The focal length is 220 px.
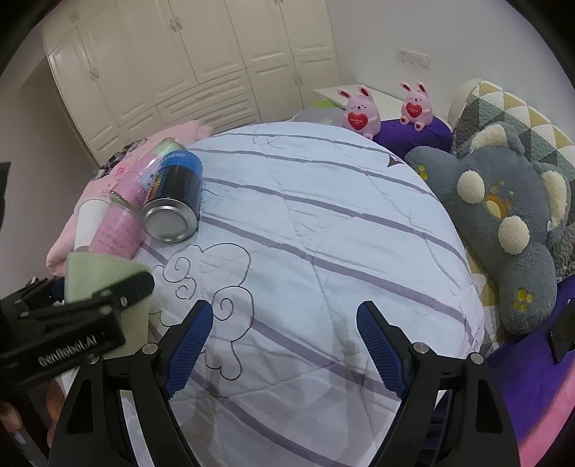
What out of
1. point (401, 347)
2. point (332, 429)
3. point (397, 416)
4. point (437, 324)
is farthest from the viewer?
point (437, 324)

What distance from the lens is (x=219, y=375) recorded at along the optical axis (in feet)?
0.432

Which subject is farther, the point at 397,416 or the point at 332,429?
the point at 332,429

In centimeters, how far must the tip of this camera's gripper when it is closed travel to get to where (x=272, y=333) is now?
2.9

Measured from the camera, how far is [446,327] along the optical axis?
0.118 metres

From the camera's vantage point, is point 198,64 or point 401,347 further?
point 198,64

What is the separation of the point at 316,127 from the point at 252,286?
0.283 metres

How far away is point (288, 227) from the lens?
0.663 ft

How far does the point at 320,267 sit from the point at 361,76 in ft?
5.792

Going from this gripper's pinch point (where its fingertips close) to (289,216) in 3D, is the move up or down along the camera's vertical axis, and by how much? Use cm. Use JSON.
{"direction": "up", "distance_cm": 6.6}

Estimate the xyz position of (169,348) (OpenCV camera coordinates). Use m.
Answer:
(-0.045, 0.040, 0.072)

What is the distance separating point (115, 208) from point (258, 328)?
0.217 meters

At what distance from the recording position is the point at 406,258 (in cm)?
15.7

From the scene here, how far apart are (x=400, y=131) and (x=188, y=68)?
64.33 inches

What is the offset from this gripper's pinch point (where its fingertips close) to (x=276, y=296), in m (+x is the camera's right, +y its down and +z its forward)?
(-0.006, 0.001, 0.033)

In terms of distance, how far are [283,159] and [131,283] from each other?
23.5 centimetres

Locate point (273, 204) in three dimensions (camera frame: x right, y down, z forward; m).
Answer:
(-0.011, -0.043, 0.226)

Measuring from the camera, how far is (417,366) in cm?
6.2

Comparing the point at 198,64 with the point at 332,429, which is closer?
the point at 332,429

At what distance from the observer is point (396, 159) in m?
0.239

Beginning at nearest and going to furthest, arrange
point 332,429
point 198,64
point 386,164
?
point 332,429, point 386,164, point 198,64

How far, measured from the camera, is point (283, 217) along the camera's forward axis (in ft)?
0.698

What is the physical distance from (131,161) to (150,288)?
1191mm

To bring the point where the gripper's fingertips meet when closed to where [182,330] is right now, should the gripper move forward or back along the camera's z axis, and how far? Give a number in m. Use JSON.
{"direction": "back", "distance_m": 0.045}

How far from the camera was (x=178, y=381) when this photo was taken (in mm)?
67

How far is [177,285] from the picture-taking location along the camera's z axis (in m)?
0.189

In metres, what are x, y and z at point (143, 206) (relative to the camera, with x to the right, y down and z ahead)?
(-0.138, -0.039, 0.186)
